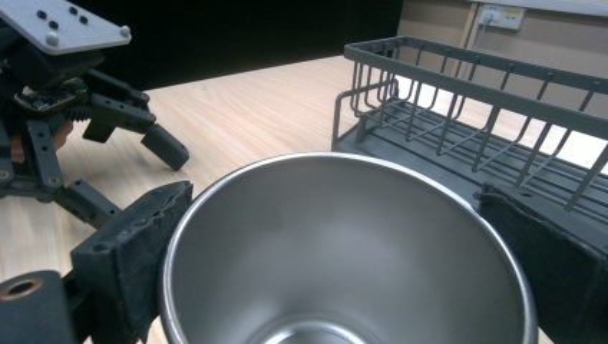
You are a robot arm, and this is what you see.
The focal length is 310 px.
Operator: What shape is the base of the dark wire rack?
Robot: The base of the rack is rectangular.
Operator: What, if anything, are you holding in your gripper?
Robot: I am holding a round, silver metal container between my gripper's fingers.
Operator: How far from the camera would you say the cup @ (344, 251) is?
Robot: About 107 millimeters
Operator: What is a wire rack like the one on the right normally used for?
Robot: Holding or draining dishes
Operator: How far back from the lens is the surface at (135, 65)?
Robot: About 815 millimeters
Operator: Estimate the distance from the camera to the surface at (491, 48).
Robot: About 1489 millimeters
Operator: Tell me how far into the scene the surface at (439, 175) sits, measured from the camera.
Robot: About 249 millimeters
